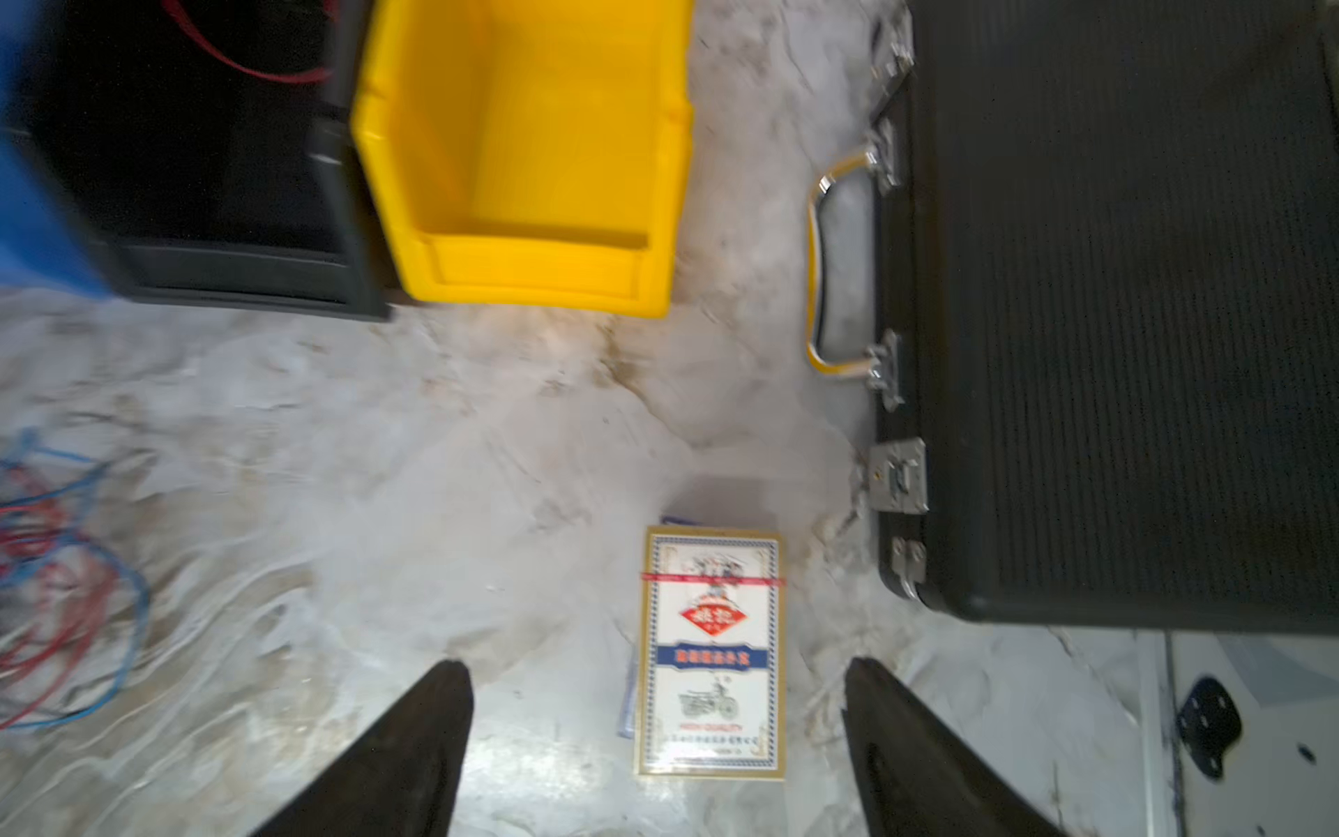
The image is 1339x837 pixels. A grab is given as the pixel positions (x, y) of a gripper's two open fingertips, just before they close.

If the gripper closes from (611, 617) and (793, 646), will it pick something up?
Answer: Yes

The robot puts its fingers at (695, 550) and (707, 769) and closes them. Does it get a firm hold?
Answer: No

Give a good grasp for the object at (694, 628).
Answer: [[613, 626], [789, 632]]

